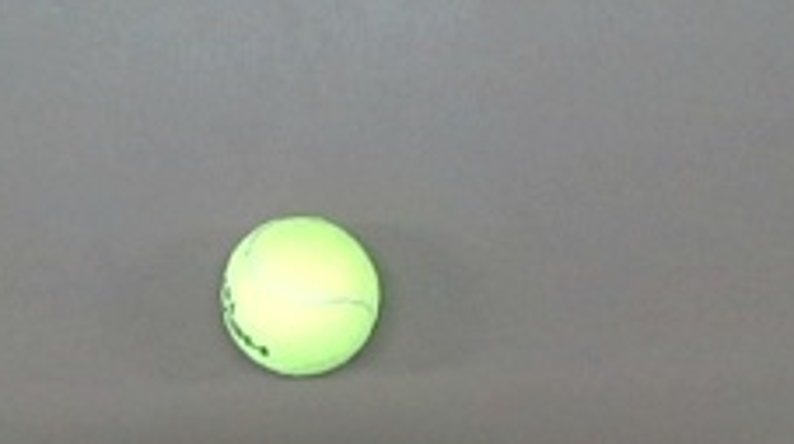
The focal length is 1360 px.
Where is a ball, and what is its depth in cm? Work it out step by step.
Position in the image: (302, 298)
Edge pixels: (218, 297), (383, 297)
Apparent span = 383 - 218 = 165 px
True span ≈ 6.7 cm
Depth = focal length * true span / apparent span = 1360 * 6.7 / 165 = 55.2 cm
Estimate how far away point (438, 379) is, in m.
0.60
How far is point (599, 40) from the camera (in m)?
0.57
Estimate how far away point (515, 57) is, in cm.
57.6
